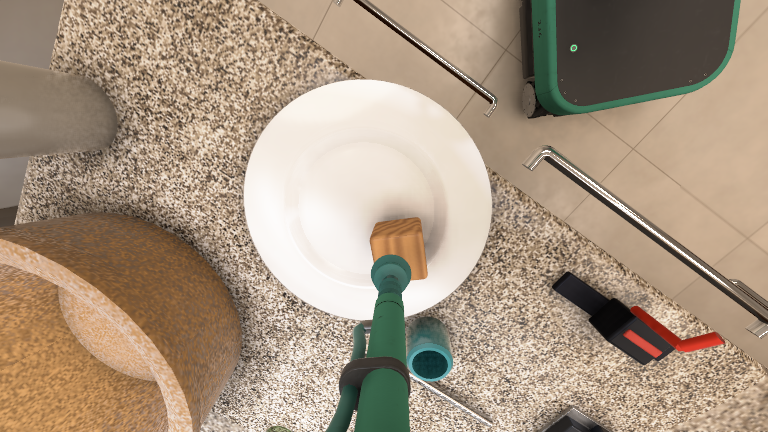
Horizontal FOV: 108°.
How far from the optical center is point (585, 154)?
114.4 centimetres

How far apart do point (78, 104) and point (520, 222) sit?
1.701 ft

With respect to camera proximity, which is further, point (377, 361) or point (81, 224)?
point (81, 224)

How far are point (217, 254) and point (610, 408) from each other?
0.61m

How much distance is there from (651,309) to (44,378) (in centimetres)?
85.4

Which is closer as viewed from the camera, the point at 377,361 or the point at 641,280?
the point at 377,361

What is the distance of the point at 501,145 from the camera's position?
1.16 metres

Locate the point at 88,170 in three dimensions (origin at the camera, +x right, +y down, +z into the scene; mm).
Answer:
(-393, -61, 373)

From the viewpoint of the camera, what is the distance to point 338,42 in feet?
3.63

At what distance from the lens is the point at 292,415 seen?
47.2 cm

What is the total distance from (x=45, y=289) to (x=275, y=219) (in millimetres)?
379

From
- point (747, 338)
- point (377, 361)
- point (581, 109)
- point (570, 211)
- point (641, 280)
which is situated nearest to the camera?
point (377, 361)

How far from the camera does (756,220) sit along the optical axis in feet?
3.80

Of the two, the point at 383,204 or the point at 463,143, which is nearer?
the point at 463,143

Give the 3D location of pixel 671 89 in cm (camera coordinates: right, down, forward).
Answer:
(85.2, -37.5, 83.0)

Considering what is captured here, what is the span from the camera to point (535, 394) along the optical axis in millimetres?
414

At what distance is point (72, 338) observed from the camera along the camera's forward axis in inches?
17.60

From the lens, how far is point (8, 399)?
15.14 inches

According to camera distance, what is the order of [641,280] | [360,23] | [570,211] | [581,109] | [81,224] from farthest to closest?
1. [570,211]
2. [360,23]
3. [581,109]
4. [641,280]
5. [81,224]

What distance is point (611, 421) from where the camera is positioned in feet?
1.36

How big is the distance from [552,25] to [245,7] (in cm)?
87.9

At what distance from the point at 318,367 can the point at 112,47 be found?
0.49m

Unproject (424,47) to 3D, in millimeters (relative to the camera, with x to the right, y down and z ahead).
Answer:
(77, -321, 534)
